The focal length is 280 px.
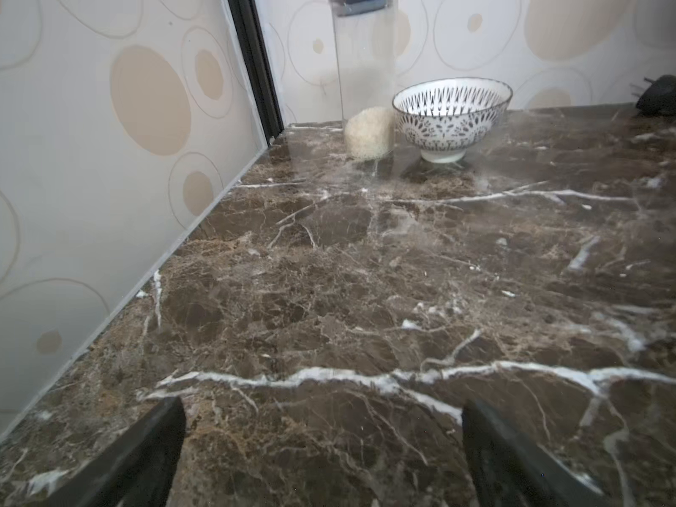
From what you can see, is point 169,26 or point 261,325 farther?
point 169,26

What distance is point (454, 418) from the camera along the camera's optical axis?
0.477ft

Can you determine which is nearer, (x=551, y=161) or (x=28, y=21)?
(x=28, y=21)

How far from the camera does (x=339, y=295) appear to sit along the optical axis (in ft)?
0.69

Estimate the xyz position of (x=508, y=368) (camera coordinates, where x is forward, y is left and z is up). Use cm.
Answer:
(15.9, -9.2, -5.8)

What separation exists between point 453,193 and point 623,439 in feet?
0.66

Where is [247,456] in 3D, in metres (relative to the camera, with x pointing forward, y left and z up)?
(0.142, 0.046, -0.097)

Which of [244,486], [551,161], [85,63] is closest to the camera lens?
[244,486]

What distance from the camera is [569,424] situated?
138 mm

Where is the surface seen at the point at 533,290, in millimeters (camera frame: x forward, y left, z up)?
(193, -127, -22)

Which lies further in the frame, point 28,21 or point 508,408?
point 28,21

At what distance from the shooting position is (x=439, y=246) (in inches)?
9.12

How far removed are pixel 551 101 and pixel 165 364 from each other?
1.820ft

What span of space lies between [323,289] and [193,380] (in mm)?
102

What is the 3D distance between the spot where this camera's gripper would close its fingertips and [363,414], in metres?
0.07

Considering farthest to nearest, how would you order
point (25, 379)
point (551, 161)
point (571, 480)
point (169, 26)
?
point (169, 26) > point (551, 161) > point (25, 379) > point (571, 480)

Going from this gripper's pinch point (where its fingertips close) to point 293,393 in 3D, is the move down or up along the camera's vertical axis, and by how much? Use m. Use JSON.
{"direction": "down", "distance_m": 0.025}

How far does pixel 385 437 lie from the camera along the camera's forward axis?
142 mm

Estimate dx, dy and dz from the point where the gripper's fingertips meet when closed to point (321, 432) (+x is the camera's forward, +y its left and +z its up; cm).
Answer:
(5.2, 0.4, -3.6)

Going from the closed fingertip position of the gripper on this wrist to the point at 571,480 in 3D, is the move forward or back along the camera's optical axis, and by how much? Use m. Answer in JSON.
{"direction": "back", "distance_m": 0.030}

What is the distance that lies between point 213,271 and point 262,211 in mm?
85

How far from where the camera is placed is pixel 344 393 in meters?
0.16

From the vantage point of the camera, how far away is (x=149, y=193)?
314 mm

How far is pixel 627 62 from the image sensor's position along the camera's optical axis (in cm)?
38.3

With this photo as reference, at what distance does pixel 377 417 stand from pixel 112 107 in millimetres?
346

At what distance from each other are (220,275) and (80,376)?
0.366 feet

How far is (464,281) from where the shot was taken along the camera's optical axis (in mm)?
204
